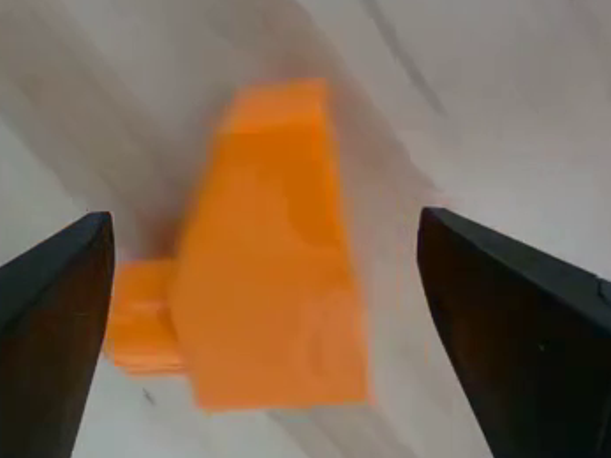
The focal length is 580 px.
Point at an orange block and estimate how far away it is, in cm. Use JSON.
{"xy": [265, 296], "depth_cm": 11.3}
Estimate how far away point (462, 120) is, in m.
0.127
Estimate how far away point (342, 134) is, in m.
0.133
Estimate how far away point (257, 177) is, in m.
0.106
